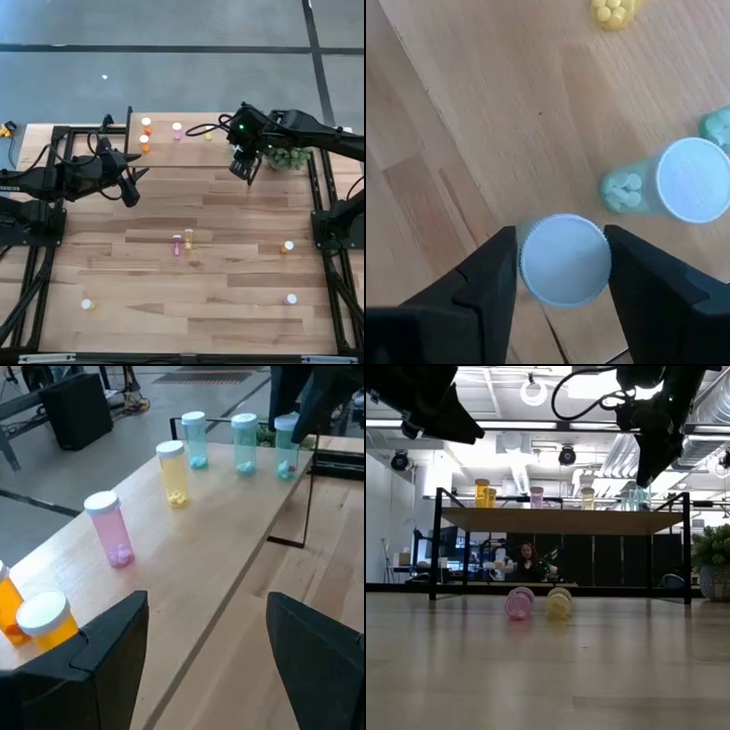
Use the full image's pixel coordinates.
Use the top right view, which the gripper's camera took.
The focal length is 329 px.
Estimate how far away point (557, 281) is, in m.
0.092
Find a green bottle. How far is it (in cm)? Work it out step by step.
Location: (565, 261)
Opposite edges: (518, 264), (610, 257)
Apparent size = √((610 − 518)² + (264 − 257)²) = 92 px
Actual size ≈ 2.6 cm
Depth = focal length × actual size ÷ apparent size = 329 × 2.6 ÷ 92 = 9.3 cm
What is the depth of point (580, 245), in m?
0.093
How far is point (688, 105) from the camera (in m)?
0.166
